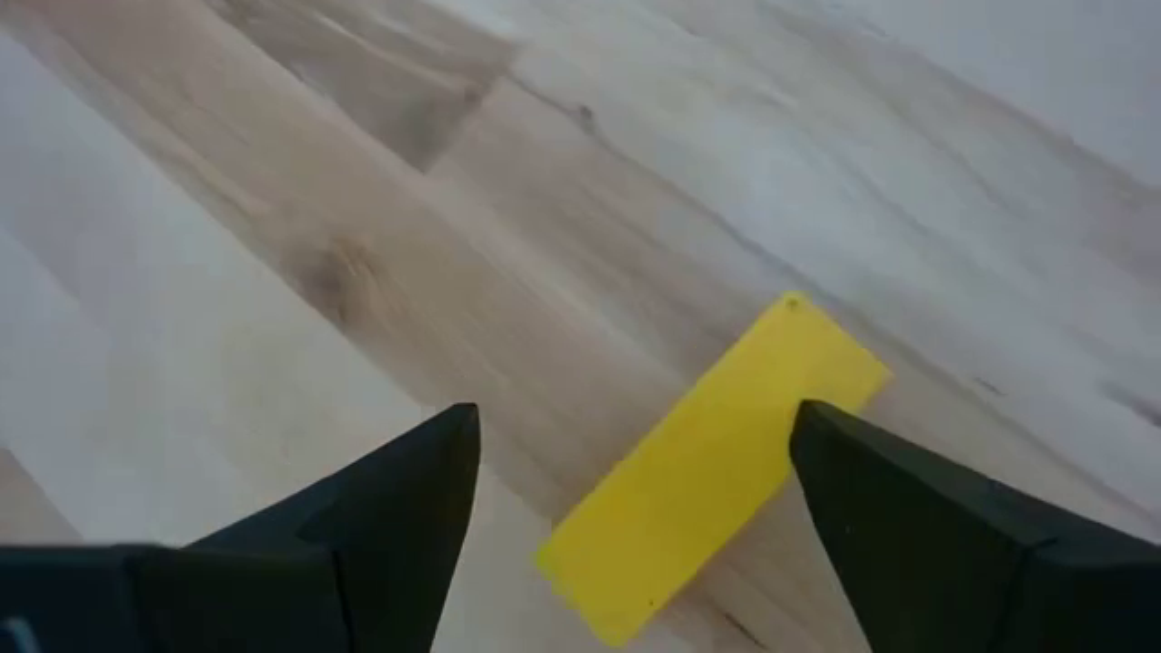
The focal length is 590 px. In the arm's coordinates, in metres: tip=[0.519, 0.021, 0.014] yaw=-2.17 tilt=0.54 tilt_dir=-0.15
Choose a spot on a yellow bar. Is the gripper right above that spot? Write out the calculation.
Yellow bar: at (682, 492)
Where the gripper would land: (646, 430)
Error right in the image ≈ 0.008 m
Error up in the image ≈ -0.009 m
Image right, in the arm's axes = (cos(yaw), sin(yaw)) = (cos(-2.17), sin(-2.17)) = (-0.564, -0.826)
Image up, in the arm's axes = (-sin(yaw), cos(yaw)) = (0.826, -0.564)
Move = error right × image right + error up × image up = 0.008 × (-0.564, -0.826) + (-0.009) × (0.826, -0.564) = (-0.012, -0.002) m
Target = tip + move = (0.519, 0.021) + (-0.012, -0.002) = (0.507, 0.019) m
Distance to move = √((-0.012)² + (-0.002)²) = 0.012 m
Lined up (within 0.02 m)? 0.012 < 0.02, so yes
